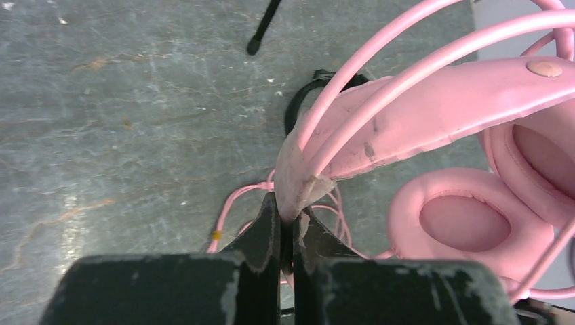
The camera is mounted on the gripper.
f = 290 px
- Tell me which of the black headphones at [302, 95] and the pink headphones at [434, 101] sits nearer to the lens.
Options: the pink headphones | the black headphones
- the pink headphones
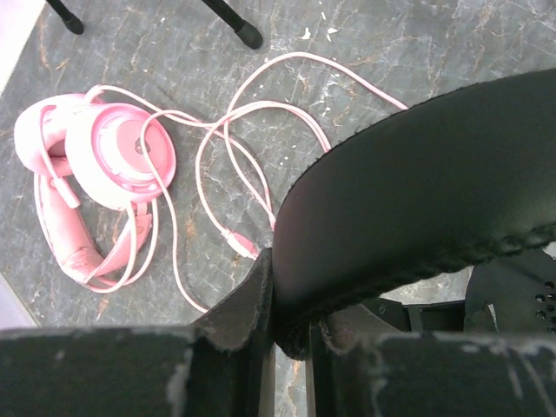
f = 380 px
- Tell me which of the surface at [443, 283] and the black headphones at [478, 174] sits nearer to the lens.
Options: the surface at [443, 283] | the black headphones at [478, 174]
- the black headphones at [478, 174]
